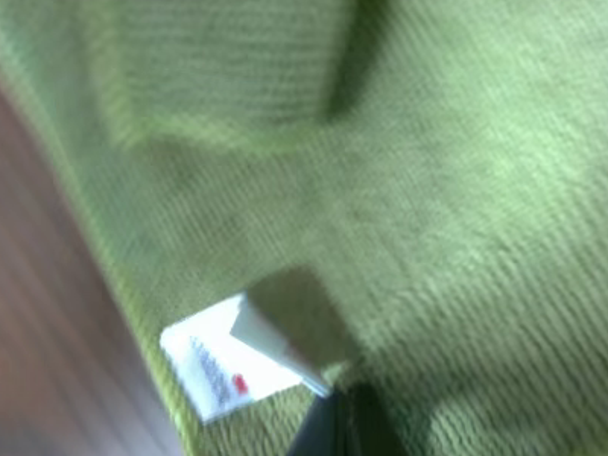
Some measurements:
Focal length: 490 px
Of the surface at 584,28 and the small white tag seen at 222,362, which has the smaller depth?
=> The surface at 584,28.
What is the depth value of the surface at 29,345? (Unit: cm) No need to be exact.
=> ~13 cm.
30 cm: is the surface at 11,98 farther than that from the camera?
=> No.
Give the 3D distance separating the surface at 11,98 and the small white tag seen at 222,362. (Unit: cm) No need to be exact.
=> ~8 cm.
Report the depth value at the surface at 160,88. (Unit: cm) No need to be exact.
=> ~10 cm.
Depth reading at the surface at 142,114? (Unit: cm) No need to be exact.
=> ~11 cm.
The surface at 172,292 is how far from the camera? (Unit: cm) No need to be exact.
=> ~11 cm.
